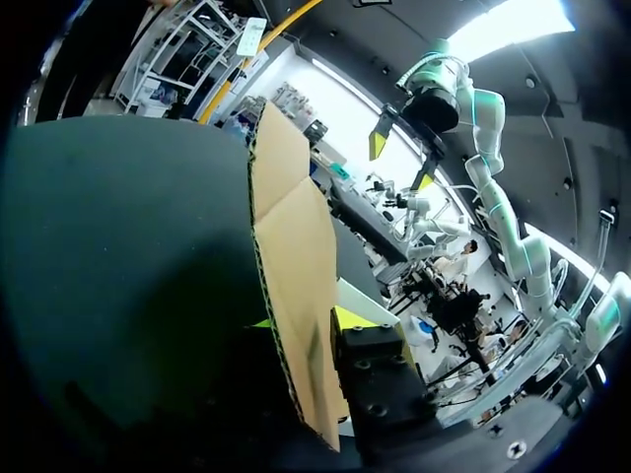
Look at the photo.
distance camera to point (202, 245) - 0.197m
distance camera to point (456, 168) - 4.221m
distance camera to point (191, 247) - 0.182m
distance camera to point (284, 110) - 4.261m
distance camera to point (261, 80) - 3.637m
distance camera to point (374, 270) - 1.581m
